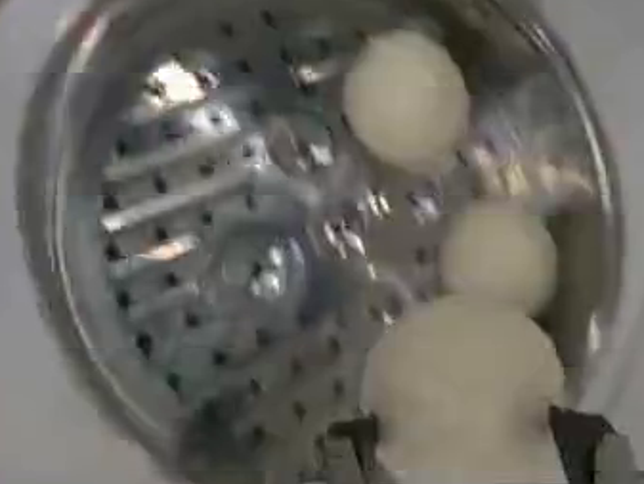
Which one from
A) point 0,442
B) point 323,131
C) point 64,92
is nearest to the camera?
point 64,92

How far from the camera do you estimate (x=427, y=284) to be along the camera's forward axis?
380 mm

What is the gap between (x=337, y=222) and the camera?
1.219ft

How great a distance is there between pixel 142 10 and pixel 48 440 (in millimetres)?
288

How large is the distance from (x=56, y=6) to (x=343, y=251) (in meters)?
0.300

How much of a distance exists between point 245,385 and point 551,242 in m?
0.191

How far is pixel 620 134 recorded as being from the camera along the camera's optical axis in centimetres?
61.4

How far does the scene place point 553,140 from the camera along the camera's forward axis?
0.372m

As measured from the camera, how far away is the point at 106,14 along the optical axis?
30.0 centimetres

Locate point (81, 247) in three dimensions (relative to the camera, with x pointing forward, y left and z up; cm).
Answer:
(32.4, 11.1, -0.4)

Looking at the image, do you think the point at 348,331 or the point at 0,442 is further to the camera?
the point at 0,442

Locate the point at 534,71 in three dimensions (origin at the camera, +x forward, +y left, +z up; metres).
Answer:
(0.364, -0.125, 0.101)

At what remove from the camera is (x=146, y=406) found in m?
0.319

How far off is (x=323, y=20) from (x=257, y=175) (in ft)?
0.340

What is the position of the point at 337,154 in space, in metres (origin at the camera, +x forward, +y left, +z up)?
(0.377, -0.011, 0.051)

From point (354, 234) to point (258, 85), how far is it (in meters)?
0.098

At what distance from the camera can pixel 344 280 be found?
0.368 metres

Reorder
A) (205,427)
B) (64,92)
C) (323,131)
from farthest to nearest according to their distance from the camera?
(323,131) → (205,427) → (64,92)

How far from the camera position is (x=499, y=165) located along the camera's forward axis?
39.8 centimetres

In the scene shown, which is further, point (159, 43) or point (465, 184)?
point (465, 184)

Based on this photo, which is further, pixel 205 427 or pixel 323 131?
pixel 323 131

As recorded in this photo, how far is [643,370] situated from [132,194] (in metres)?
0.474

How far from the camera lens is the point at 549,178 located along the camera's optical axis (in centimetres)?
38.1
